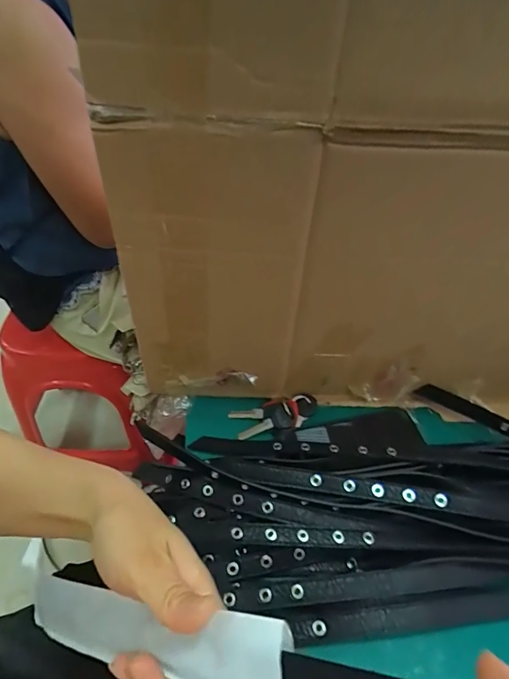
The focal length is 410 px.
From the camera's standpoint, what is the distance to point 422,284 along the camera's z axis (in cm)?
38.7

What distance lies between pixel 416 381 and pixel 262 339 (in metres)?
0.192

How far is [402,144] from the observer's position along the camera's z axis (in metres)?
0.290

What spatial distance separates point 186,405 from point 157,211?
0.809 ft

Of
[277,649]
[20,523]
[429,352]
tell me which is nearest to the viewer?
[277,649]

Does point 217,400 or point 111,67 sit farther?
point 217,400

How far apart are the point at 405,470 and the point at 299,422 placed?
0.416 feet

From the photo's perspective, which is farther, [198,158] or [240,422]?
[240,422]

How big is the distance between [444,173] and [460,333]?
183 millimetres

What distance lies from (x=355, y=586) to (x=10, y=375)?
2.685ft

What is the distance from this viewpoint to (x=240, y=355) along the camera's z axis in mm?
453

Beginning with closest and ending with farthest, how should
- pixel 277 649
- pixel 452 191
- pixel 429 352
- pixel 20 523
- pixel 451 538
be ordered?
pixel 277 649, pixel 20 523, pixel 452 191, pixel 451 538, pixel 429 352

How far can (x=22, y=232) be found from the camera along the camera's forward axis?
63.7 centimetres

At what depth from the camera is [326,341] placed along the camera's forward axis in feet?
1.436

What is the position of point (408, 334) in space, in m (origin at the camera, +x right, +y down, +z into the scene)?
(0.160, -0.005, 0.429)

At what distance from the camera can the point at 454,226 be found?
13.61 inches

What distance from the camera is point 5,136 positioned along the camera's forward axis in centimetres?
53.1

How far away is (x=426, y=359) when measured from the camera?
457 millimetres

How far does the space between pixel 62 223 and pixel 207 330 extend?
33.0cm

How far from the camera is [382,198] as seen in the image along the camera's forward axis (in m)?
0.325

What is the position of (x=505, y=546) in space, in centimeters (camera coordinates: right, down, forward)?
(22.8, 18.9, 37.5)

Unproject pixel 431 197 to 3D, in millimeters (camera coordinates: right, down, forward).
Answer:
(140, -113, 327)
